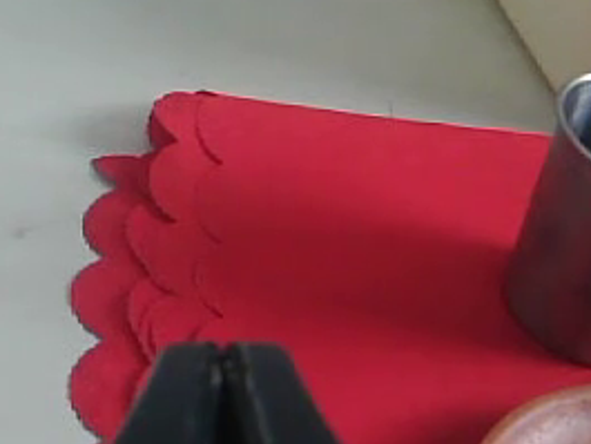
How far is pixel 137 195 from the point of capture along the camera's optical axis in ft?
1.284

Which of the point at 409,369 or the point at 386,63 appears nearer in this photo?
the point at 409,369

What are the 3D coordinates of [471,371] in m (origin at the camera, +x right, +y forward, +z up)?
(0.057, 0.367, -0.048)

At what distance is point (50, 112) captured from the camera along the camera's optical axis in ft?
1.380

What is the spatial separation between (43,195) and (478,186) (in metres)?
0.175

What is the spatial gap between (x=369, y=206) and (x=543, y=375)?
9.0 cm

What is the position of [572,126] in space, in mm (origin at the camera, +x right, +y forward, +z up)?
(92, 375, 33)

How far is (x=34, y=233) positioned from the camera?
0.367 meters

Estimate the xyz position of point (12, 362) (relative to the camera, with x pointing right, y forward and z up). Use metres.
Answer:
(-0.084, 0.323, -0.041)

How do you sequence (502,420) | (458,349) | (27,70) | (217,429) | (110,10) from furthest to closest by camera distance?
(110,10), (27,70), (458,349), (502,420), (217,429)

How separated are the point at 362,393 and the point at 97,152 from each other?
0.138m

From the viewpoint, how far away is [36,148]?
402 mm

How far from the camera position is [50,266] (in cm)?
35.7

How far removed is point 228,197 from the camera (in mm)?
401

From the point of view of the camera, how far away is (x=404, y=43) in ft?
1.748

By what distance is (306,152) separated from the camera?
0.435m

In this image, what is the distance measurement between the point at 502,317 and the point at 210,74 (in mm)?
165

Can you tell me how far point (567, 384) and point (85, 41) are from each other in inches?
9.44

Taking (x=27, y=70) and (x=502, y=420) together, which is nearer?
(x=502, y=420)

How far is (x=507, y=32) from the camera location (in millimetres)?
567

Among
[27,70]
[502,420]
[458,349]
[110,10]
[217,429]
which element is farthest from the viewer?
[110,10]

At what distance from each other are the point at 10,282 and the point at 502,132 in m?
0.232

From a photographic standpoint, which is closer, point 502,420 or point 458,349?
point 502,420
